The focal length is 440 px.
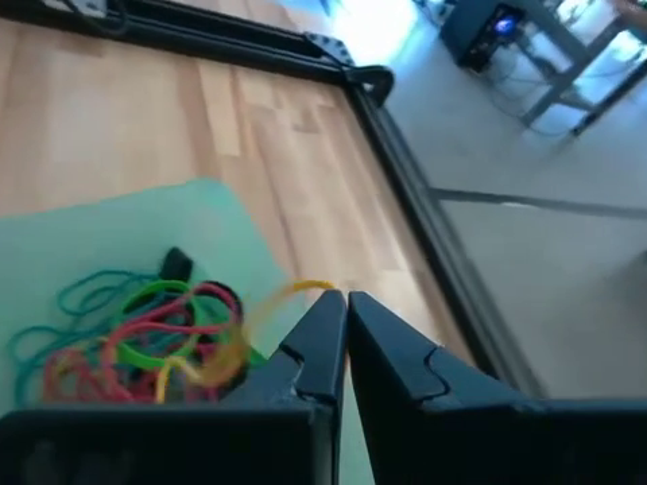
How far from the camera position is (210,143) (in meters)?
0.402

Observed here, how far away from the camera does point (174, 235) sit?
323mm

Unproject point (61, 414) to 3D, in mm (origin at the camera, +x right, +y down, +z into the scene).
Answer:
(-20, 13, 33)

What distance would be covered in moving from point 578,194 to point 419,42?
152.0cm

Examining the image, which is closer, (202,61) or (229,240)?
(229,240)

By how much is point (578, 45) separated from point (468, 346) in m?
3.092

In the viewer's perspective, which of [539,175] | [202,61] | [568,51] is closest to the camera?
[202,61]

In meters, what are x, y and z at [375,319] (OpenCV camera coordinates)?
(0.010, 0.016, 0.089)

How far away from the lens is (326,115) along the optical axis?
511 millimetres

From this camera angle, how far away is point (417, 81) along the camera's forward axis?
107.77 inches

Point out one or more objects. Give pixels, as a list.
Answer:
- thin yellow-orange rubber band [312,284]

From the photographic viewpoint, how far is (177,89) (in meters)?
0.428

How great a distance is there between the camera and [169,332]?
24.2 centimetres

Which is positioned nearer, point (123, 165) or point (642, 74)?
point (123, 165)

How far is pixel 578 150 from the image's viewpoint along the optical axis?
3.116 m

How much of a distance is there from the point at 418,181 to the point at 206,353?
31.3 centimetres

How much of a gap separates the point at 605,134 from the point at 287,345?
4190 mm

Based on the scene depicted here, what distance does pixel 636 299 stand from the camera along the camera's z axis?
2.188 meters
